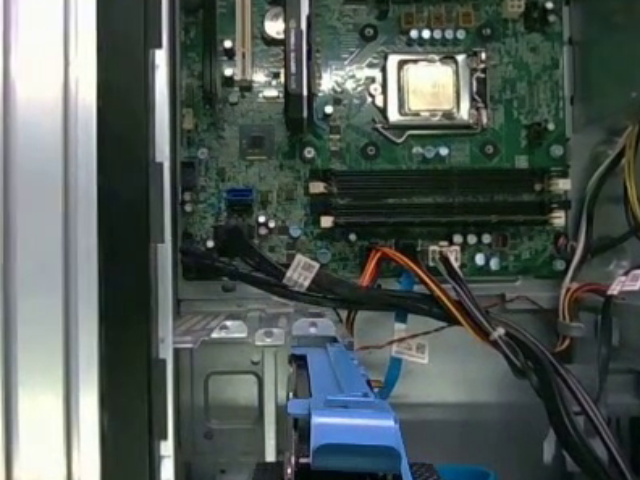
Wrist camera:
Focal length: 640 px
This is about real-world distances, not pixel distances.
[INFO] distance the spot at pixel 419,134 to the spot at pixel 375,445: 12.4 in.
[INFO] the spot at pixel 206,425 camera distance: 16.3 in.
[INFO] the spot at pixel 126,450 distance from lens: 9.5 in.
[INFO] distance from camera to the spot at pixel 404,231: 15.9 in.
